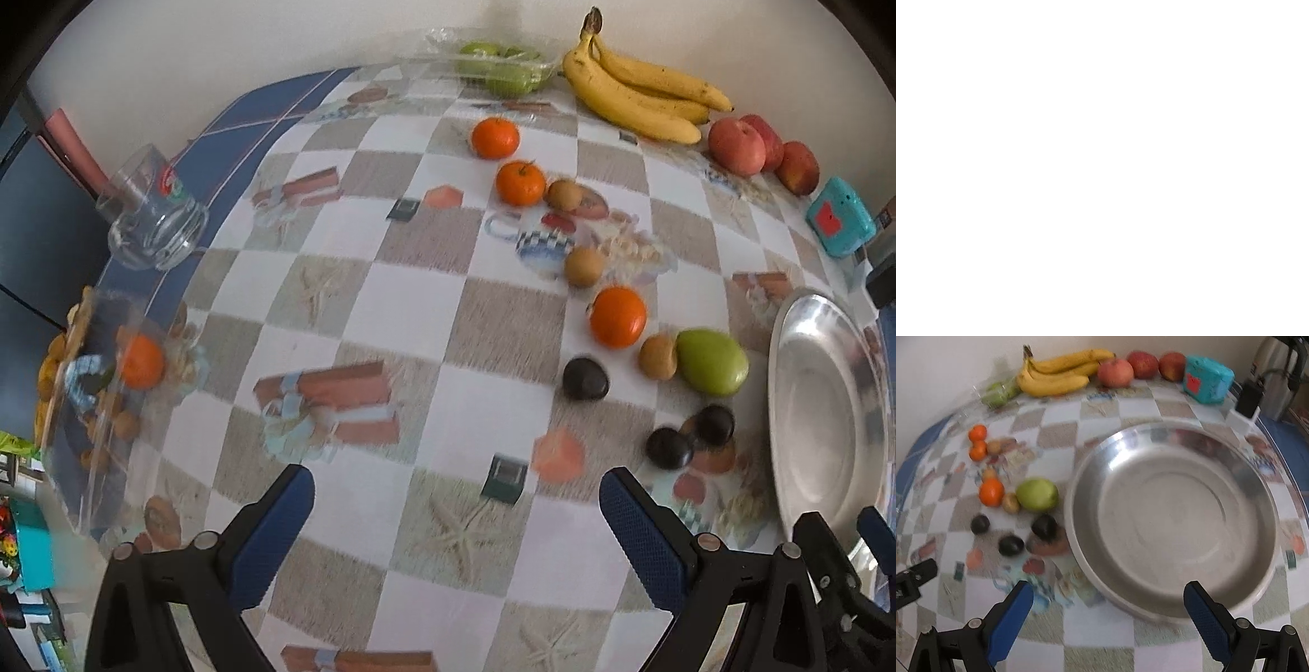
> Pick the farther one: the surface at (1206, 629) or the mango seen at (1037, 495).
mango seen at (1037, 495)
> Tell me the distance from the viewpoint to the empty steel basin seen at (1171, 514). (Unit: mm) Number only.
200
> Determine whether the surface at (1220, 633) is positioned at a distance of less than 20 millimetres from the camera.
no
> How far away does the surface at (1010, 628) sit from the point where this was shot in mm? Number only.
70
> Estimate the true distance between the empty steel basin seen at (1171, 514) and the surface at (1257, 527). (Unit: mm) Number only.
108
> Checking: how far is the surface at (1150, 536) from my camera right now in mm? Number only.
190
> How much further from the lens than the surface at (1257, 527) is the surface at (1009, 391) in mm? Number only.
191
